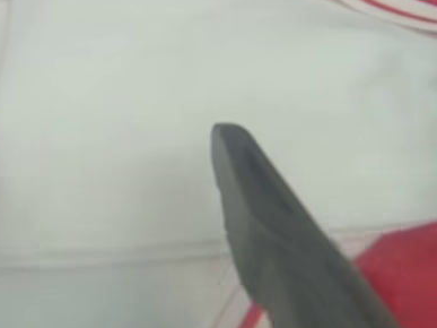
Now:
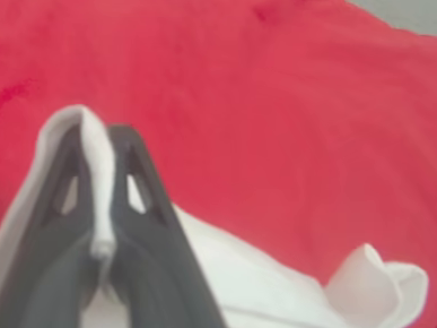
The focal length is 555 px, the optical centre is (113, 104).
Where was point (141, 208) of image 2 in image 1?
on the gripper
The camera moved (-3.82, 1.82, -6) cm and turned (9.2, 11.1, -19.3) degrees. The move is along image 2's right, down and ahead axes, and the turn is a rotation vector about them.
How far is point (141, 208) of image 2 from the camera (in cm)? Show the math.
Match in image 1: it moves with the camera, so can't triangulate
Estimated depth ≈ 9.1 cm
